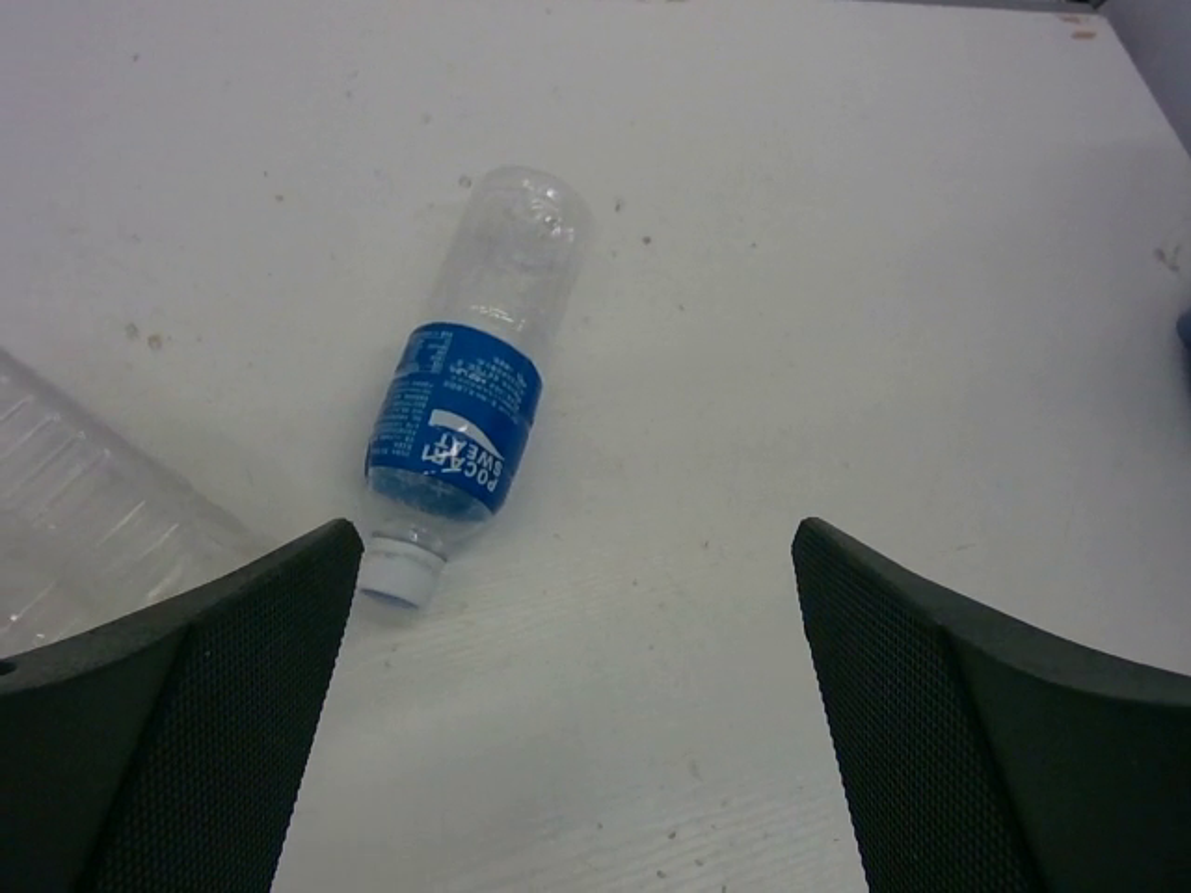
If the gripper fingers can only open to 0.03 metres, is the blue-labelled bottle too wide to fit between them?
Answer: yes
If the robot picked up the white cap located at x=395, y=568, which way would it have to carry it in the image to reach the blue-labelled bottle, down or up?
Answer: up
